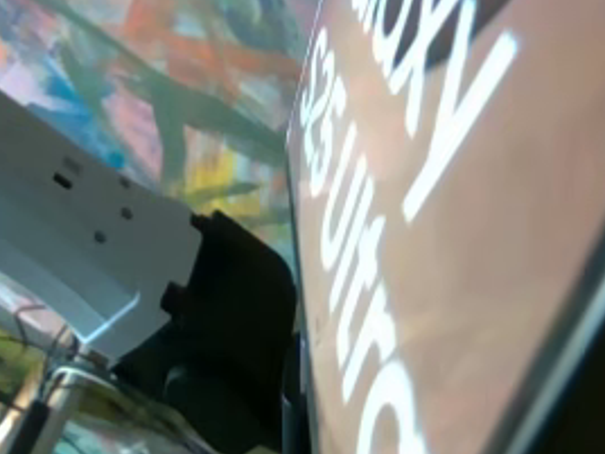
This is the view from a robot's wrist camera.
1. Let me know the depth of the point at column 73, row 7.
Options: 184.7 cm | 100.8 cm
100.8 cm
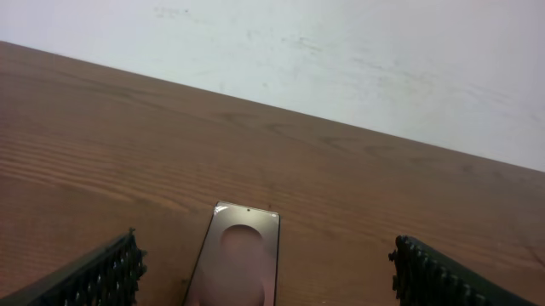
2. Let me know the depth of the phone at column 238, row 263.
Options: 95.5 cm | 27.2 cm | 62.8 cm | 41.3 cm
27.2 cm
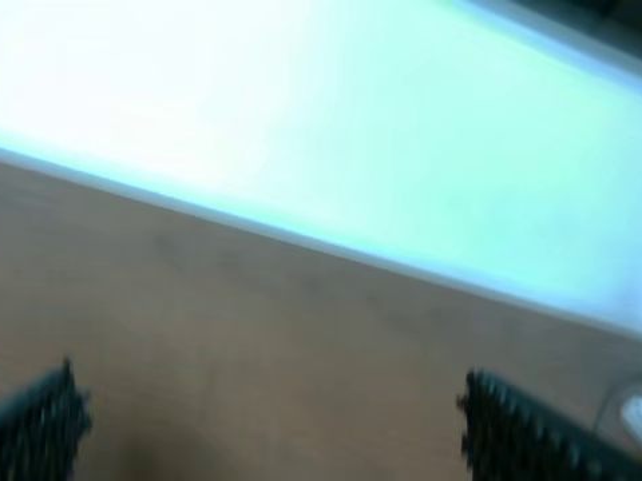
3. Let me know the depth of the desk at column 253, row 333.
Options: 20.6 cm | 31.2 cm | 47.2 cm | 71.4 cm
47.2 cm
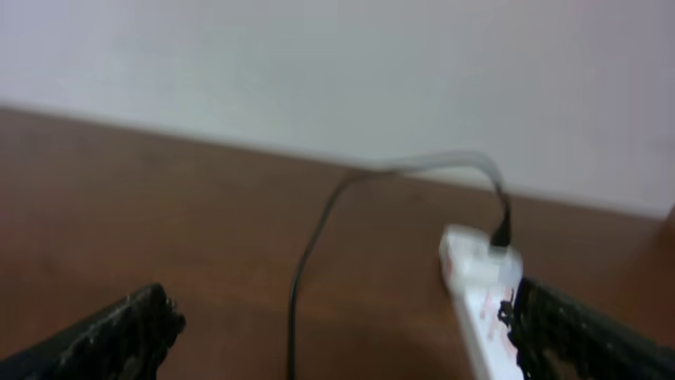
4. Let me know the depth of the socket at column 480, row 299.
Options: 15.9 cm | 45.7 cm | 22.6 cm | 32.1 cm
32.1 cm
